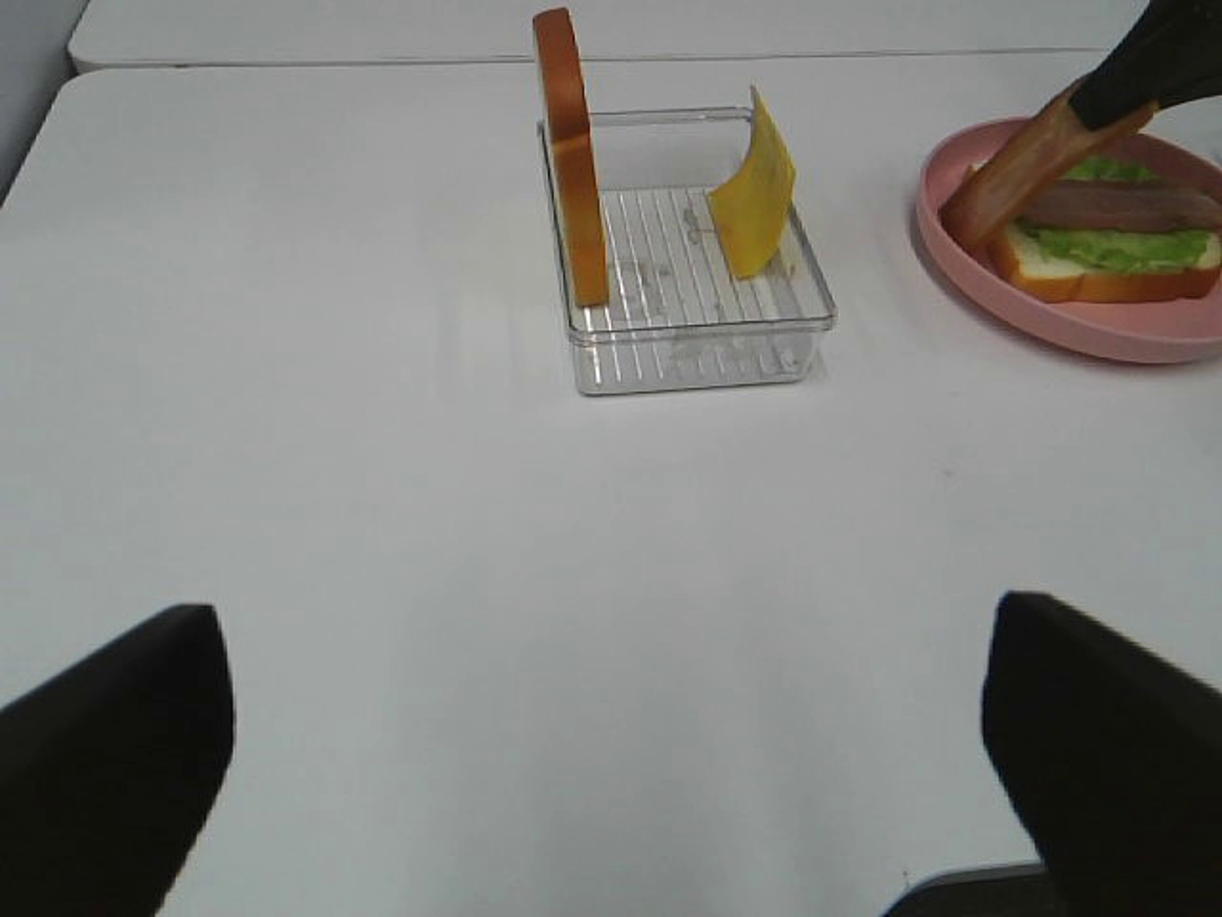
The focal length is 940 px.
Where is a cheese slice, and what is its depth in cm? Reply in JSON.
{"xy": [749, 205], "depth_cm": 53.2}
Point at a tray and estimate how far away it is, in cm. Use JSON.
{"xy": [715, 325], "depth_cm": 44.5}
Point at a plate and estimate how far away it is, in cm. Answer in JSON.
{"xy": [1180, 329], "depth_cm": 51.0}
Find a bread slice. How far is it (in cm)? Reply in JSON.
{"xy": [1054, 277], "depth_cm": 50.1}
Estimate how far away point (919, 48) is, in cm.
72.1
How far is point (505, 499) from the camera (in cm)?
43.2
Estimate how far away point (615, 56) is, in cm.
70.5
